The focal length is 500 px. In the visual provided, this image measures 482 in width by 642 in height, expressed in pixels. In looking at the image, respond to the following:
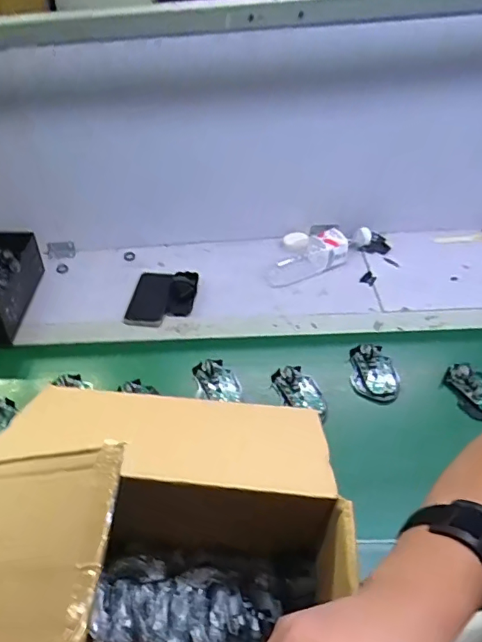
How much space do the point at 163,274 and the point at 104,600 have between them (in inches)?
26.97

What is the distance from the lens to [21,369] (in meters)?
0.87

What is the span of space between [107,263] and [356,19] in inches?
22.85

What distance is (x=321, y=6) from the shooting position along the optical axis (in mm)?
893

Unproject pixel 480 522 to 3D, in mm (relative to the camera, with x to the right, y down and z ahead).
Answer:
(149, 130, 312)

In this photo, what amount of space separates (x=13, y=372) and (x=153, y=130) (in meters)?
0.59

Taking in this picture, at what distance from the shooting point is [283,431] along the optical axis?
517mm

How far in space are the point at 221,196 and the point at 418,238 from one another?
1.430 ft

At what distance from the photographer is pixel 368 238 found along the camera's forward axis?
3.523ft

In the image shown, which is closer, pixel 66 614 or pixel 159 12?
pixel 66 614

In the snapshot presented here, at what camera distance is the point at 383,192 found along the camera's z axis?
1112mm

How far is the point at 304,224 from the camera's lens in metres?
1.23

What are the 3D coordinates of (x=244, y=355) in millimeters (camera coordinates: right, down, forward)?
(0, 69, 871)

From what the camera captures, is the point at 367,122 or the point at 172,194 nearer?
the point at 367,122

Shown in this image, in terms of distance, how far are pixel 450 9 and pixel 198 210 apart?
1.957 ft

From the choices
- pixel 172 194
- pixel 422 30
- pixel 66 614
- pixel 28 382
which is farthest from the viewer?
pixel 172 194

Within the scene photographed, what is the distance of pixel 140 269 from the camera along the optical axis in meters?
1.07

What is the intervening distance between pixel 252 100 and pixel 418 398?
0.61 metres

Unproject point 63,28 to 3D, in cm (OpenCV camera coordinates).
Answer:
(-29.8, -45.3, 90.1)

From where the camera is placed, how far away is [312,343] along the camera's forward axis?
2.970 feet

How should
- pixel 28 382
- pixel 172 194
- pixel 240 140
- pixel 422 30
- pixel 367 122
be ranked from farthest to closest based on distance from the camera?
pixel 172 194, pixel 240 140, pixel 367 122, pixel 422 30, pixel 28 382

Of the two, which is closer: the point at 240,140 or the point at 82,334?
the point at 82,334

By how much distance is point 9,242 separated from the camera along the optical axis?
100.0cm
